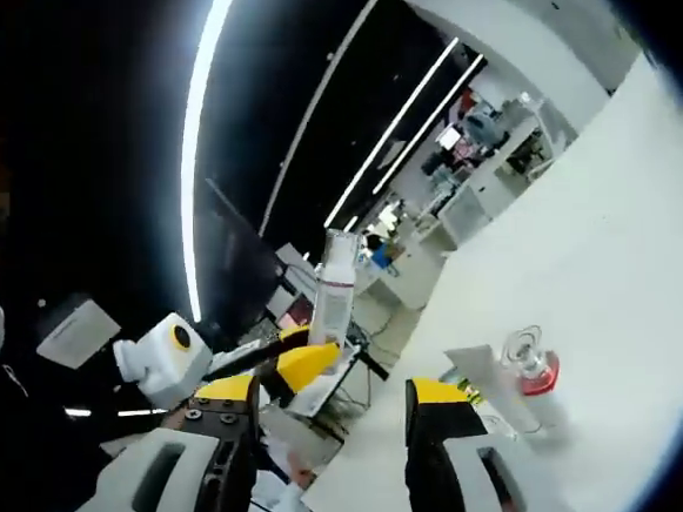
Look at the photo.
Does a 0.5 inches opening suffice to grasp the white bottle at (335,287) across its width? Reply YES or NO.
NO
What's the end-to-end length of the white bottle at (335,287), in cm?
8.8 centimetres
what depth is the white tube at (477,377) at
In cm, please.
17.8 centimetres
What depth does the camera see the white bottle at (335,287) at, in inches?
7.4 inches
